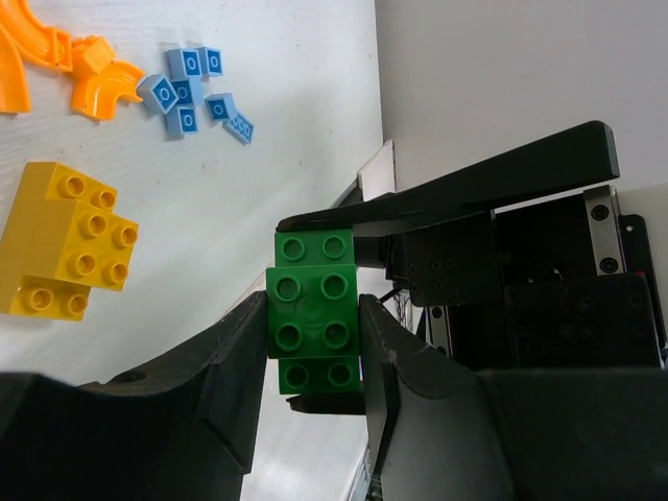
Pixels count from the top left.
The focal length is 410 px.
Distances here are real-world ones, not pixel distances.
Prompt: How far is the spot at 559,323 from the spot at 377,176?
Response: 518 mm

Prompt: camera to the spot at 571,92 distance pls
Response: 598 mm

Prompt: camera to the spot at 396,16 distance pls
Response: 627 mm

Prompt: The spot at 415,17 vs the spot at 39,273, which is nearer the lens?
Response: the spot at 39,273

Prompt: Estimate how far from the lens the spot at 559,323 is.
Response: 159 mm

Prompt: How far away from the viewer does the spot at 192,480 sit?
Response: 70 mm

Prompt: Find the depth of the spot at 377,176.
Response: 653 mm

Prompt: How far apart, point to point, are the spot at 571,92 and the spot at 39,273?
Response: 688 mm

